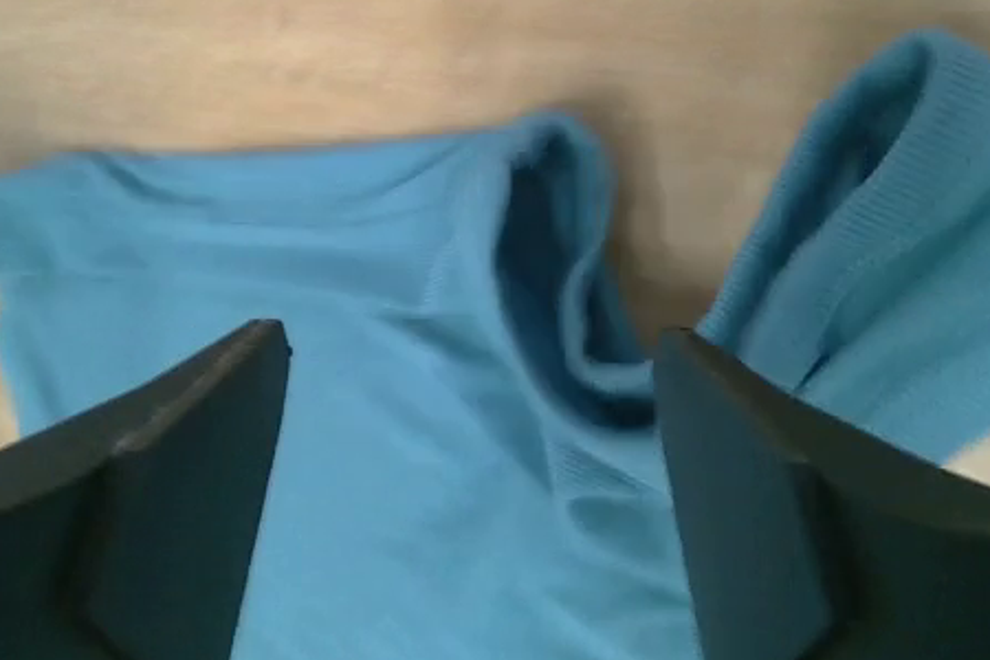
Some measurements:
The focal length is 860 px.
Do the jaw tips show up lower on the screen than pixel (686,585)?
no
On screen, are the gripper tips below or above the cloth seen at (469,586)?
above
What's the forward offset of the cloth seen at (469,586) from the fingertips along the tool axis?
14mm
